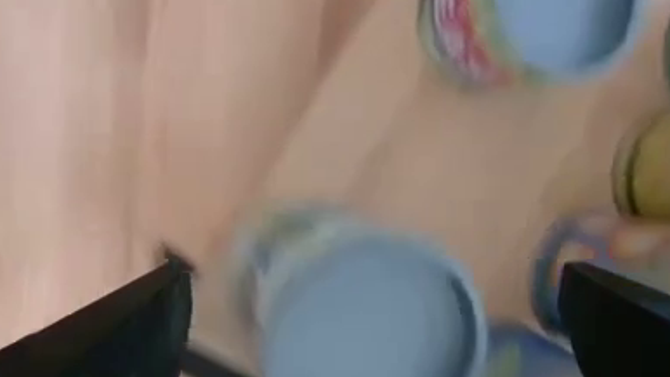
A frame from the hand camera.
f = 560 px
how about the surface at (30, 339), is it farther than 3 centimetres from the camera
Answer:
Yes.
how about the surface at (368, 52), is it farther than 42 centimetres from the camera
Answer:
No.
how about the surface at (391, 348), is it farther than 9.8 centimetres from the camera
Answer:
Yes.
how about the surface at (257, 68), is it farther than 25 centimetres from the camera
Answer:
Yes.
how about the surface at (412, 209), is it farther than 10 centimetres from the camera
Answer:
Yes.
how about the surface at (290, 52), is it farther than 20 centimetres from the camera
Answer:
Yes.
